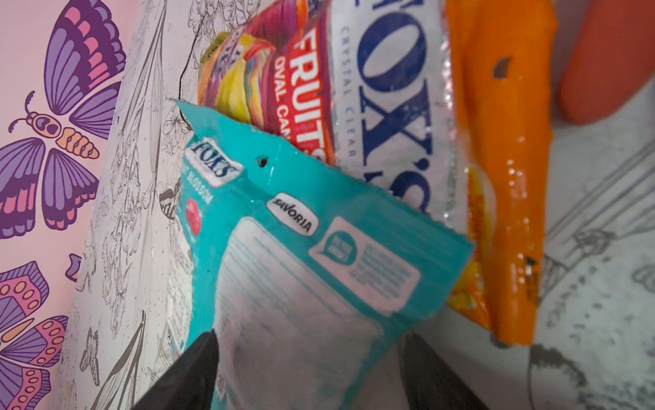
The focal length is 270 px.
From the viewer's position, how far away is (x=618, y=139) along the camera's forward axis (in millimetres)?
76

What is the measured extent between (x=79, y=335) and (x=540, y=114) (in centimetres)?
55.0

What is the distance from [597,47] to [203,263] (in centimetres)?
13.2

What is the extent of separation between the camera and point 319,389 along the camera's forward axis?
7.9cm

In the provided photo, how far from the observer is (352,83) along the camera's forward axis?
83 millimetres

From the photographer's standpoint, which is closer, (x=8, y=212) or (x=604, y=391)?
(x=604, y=391)

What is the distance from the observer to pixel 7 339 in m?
0.402

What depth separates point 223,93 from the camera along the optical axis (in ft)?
0.394

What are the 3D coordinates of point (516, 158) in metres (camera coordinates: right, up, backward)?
(0.049, 0.011, -0.073)

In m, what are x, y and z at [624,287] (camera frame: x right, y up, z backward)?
(0.073, -0.019, -0.073)

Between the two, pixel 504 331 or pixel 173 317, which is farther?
pixel 173 317

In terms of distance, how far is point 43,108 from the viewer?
361mm

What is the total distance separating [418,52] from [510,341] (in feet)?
0.244

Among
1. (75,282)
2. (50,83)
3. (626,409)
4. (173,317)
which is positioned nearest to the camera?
(626,409)

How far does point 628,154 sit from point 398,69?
6.2cm

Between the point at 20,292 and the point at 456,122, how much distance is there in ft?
2.081

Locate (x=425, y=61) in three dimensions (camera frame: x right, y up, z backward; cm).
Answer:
(2.7, 3.8, -7.6)

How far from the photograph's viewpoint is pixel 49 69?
354mm

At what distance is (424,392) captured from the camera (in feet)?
0.270

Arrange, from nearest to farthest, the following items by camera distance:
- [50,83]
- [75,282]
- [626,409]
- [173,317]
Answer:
[626,409] < [173,317] < [50,83] < [75,282]

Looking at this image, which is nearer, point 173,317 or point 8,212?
point 173,317

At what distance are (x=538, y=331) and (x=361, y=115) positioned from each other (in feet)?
0.252

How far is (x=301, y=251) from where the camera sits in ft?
0.268
